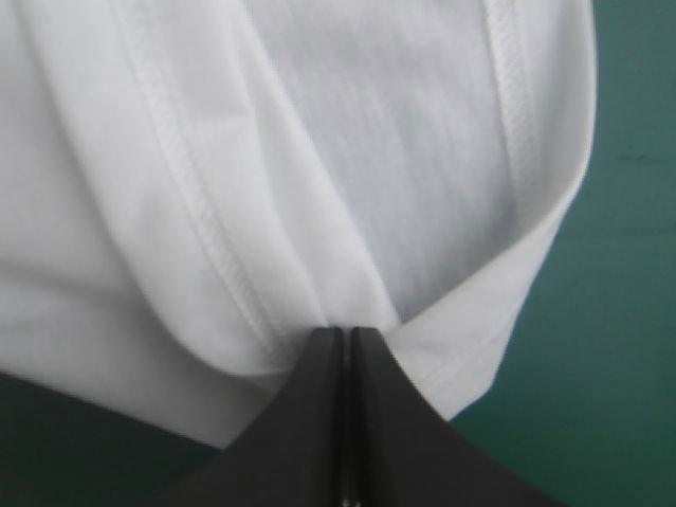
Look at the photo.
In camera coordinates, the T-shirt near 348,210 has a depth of 4.7 in.
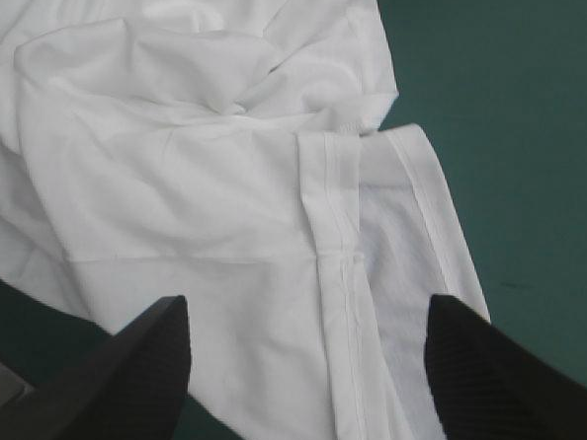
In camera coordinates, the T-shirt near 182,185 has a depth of 11.7 in.
